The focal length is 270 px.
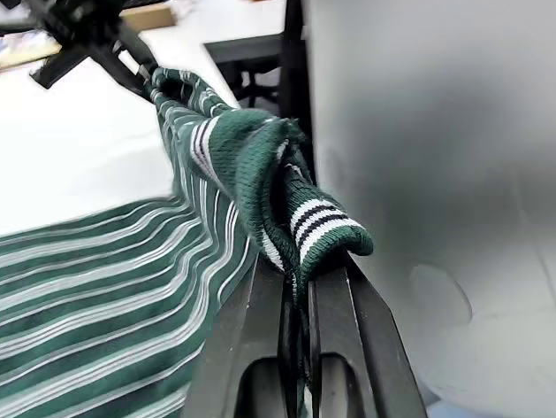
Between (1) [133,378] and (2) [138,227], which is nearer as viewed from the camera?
(1) [133,378]

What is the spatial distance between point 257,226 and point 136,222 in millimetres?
249

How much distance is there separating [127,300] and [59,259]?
85 mm

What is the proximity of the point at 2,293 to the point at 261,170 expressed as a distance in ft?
0.914

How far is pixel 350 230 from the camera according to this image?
65mm

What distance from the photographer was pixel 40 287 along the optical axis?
0.717 ft

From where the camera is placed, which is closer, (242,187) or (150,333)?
(242,187)

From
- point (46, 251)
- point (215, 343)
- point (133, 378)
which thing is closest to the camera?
point (215, 343)

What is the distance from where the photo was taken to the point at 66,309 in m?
0.203

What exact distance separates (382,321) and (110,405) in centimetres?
18.7

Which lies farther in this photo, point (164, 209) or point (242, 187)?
point (164, 209)

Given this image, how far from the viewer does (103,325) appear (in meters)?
0.196

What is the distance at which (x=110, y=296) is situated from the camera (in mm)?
215

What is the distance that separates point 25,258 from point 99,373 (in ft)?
0.475

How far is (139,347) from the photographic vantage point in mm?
184

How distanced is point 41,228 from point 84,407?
192 mm

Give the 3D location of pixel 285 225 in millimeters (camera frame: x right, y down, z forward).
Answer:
(2, 4, 72)

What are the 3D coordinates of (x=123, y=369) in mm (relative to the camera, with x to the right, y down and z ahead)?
(-101, 105, 172)

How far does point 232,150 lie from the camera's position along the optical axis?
0.080m

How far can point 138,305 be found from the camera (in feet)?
0.688

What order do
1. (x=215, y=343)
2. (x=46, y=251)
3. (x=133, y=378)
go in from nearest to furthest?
(x=215, y=343) → (x=133, y=378) → (x=46, y=251)

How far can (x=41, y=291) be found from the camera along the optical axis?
0.215 m

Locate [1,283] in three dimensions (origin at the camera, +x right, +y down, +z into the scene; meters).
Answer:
(-0.235, 0.064, 0.227)
